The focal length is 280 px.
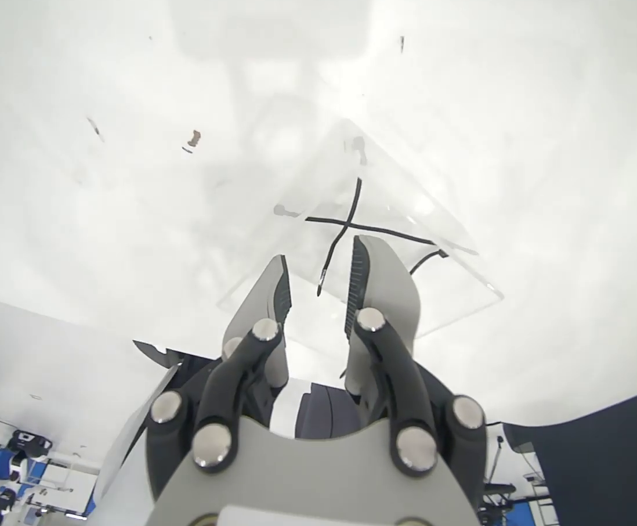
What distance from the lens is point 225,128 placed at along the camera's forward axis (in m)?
0.110

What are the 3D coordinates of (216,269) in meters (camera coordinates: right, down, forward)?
(-0.062, 0.004, 0.169)

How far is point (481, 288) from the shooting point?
178 mm

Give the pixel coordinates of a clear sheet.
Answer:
(452, 277)

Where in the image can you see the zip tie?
[344,223]

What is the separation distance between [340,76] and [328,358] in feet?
0.695

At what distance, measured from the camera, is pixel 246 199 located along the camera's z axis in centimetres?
13.4

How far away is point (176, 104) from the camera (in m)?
0.104

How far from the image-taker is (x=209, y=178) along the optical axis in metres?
0.126

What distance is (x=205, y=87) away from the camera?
10.0 centimetres

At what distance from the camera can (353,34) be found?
0.089 meters

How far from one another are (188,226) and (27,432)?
17.266ft

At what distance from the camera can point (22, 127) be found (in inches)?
4.21

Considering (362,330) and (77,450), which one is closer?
(362,330)

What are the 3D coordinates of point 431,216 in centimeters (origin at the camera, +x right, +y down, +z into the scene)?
(5.7, -2.4, 14.0)

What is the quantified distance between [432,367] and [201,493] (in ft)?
0.794

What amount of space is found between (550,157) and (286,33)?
0.120 metres

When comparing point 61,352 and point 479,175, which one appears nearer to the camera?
point 479,175

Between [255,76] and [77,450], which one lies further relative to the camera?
[77,450]
